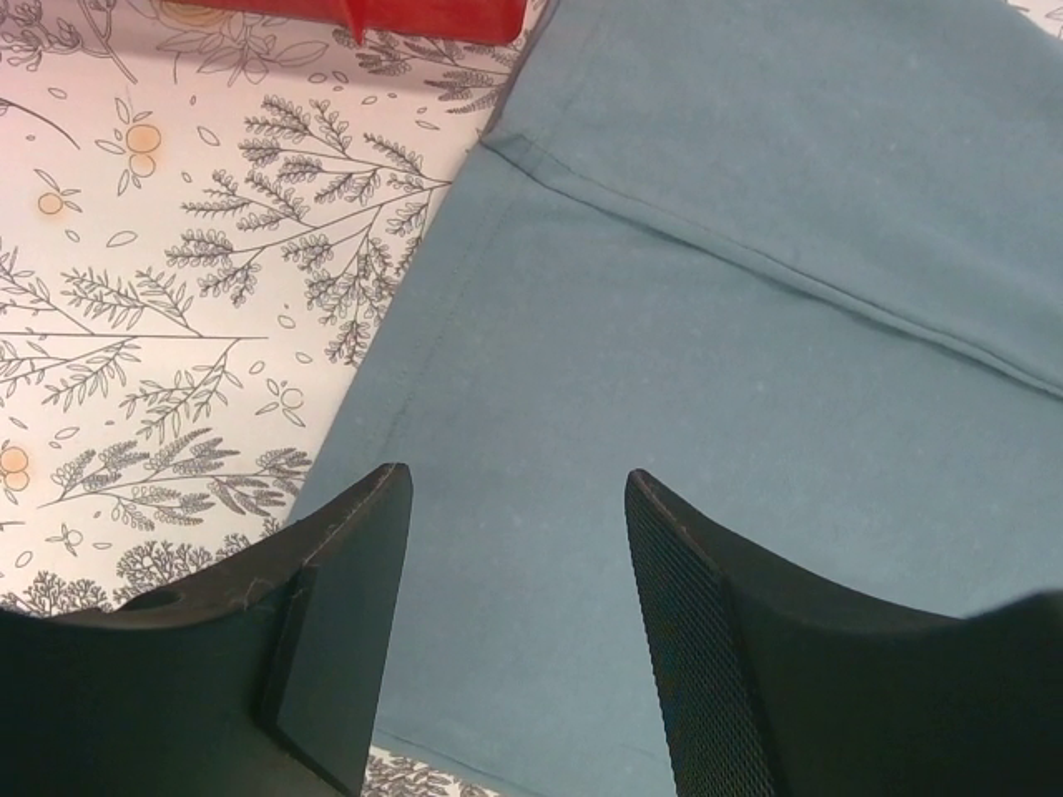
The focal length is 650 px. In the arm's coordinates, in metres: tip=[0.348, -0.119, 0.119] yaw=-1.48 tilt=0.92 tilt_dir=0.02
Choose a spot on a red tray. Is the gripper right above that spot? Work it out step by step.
Red tray: at (467, 29)
Spot straight below the gripper: (492, 460)
Error right in the image ≈ -0.011 m
Error up in the image ≈ 0.163 m
Image right, in the arm's axes = (cos(yaw), sin(yaw)) = (cos(-1.48), sin(-1.48)) = (0.091, -0.996)
Image up, in the arm's axes = (-sin(yaw), cos(yaw)) = (0.996, 0.091)
Move = error right · image right + error up · image up = -0.011 · (0.091, -0.996) + 0.163 · (0.996, 0.091) = (0.161, 0.026) m
Target = tip + move = (0.348, -0.119) + (0.161, 0.026) = (0.509, -0.093) m
Length of the move = √(0.161² + 0.026²) = 0.163 m
Lined up (within 0.02 m)? 0.163 ≥ 0.02, so no
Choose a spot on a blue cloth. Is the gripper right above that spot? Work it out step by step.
Blue cloth: at (739, 258)
Spot straight below the gripper: (492, 460)
Error right in the image ≈ 0.097 m
Error up in the image ≈ 0.081 m
Image right, in the arm's axes = (cos(yaw), sin(yaw)) = (cos(-1.48), sin(-1.48)) = (0.091, -0.996)
Image up, in the arm's axes = (-sin(yaw), cos(yaw)) = (0.996, 0.091)
Move = error right · image right + error up · image up = 0.097 · (0.091, -0.996) + 0.081 · (0.996, 0.091) = (0.090, -0.089) m
Target = tip + move = (0.348, -0.119) + (0.090, -0.089) = (0.438, -0.208) m
Length of the move = √(0.090² + (-0.089)²) = 0.127 m
Lined up (within 0.02 m)? 0.127 ≥ 0.02, so no
